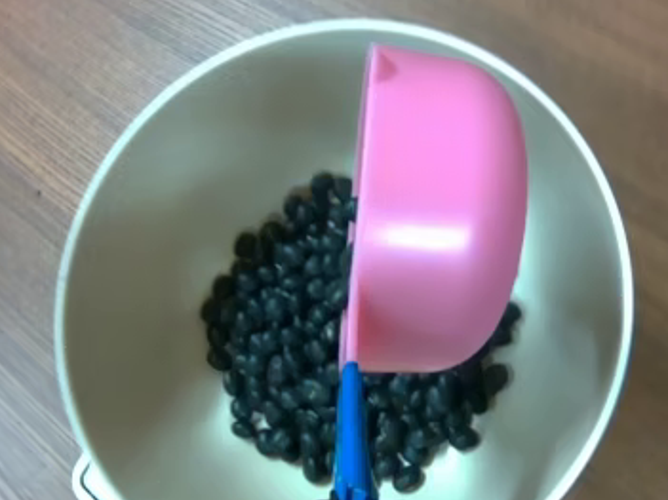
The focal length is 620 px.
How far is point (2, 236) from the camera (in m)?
0.327
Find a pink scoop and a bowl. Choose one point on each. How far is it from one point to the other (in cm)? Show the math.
Pink scoop: at (442, 177), depth ≈ 11.1 cm
Bowl: at (248, 126), depth ≈ 21.9 cm
Offset in the image plane ≈ 6.9 cm
Depth offset = 21.9 − 11.1 = 10.8 cm
Total distance = √(offset in the image plane² + depth offset²) = √(6.9² + 10.8²) = 12.8 cm
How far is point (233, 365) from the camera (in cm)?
23.8
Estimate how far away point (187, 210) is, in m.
0.225
